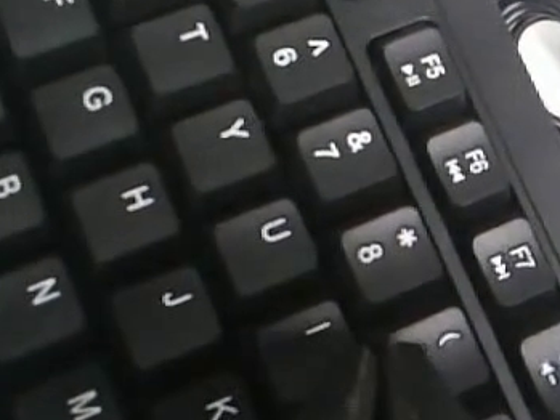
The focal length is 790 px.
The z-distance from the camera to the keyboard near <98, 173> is 13.8 cm.
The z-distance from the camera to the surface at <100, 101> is 13.9 cm.
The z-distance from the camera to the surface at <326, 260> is 13.5 cm.
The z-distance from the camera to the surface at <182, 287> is 13.2 cm.
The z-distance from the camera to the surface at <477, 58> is 14.4 cm.
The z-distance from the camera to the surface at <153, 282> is 13.2 cm.
